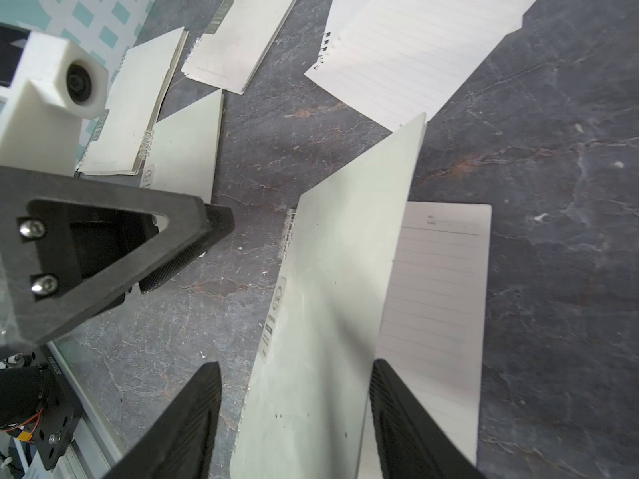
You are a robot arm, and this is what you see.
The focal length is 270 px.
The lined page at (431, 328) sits 12.8 centimetres from the gripper's fingertips.
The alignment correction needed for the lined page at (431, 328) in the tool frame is 9.3 centimetres right and 4.7 centimetres down.
